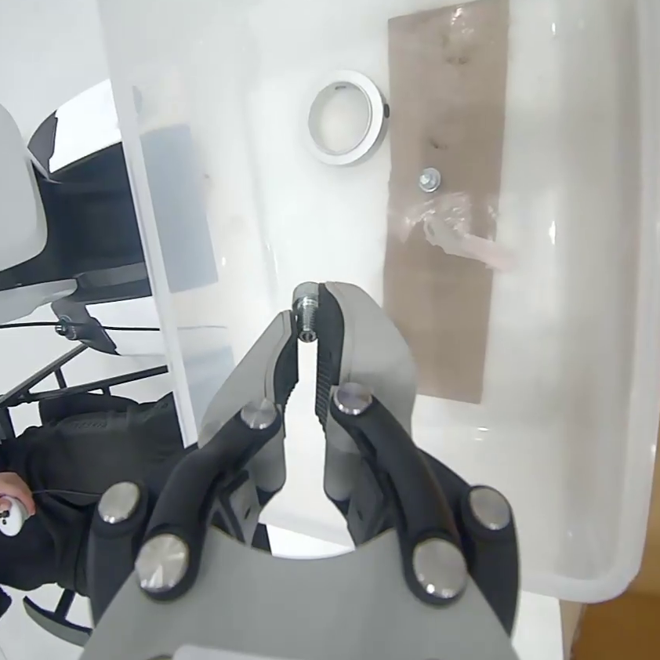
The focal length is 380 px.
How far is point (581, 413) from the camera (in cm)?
20.2
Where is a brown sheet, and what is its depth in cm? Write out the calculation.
Location: (449, 322)
Edge pixels: (443, 398), (452, 6)
Span in the image = sqrt((452 - 443)^2 + (398 - 6)^2) = 392 px
Actual span: about 21.7 cm
Depth = focal length * actual span / span in the image = 380 * 21.7 / 392 = 21.0 cm
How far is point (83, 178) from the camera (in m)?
0.758
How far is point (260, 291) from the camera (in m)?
0.274
